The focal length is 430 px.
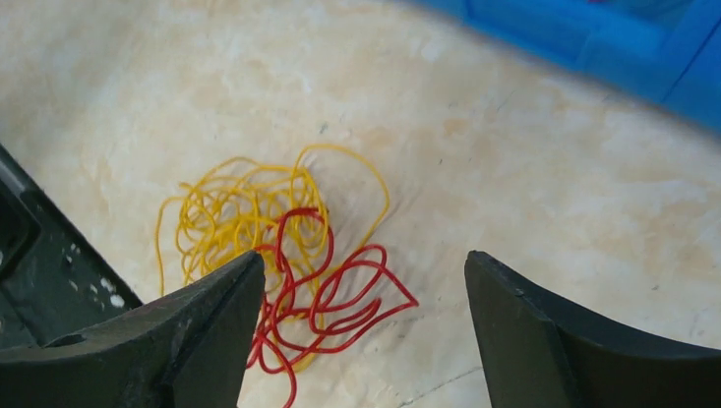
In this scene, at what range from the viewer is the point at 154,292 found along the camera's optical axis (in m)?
0.291

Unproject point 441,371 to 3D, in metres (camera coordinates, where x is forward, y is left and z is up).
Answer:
(0.219, -0.042, -0.087)

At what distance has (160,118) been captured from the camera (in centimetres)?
33.1

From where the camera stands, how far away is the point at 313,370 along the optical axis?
0.794 feet

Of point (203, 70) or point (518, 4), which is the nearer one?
point (518, 4)

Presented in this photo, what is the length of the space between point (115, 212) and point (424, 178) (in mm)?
232

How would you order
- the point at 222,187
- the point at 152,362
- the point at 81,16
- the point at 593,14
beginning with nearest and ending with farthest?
the point at 152,362 < the point at 593,14 < the point at 222,187 < the point at 81,16

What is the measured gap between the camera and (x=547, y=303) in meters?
0.092

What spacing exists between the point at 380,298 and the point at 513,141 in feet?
0.383

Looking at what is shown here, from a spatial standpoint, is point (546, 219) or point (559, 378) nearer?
point (559, 378)

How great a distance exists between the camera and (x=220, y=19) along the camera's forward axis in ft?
1.106

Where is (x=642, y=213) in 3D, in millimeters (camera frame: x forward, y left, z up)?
(207, -142, -5)

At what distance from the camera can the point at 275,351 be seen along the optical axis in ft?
0.792

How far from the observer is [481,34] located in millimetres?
261

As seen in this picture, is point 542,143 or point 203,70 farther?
point 203,70

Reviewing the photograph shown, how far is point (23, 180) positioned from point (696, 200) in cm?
47.8

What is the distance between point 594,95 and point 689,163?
0.058m

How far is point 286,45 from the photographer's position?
308mm

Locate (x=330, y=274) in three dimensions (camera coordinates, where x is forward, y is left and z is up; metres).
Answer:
(0.251, 0.017, -0.041)

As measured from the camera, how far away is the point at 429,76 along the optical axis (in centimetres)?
26.5

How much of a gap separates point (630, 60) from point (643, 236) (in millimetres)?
86

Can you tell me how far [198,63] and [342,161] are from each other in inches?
6.10

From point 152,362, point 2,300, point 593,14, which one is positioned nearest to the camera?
point 152,362
